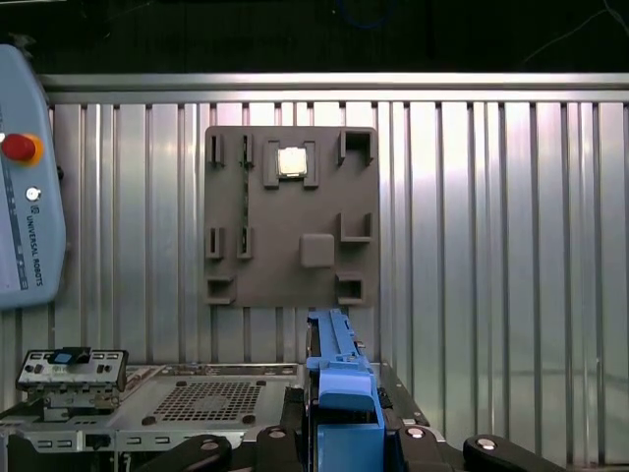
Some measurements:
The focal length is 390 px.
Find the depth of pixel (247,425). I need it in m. approx. 0.31m
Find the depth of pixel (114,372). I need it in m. approx. 0.34m
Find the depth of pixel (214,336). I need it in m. approx. 0.47m
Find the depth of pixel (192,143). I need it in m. approx. 0.47m
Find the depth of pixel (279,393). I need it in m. approx. 0.37m
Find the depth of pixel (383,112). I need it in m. approx. 0.48m
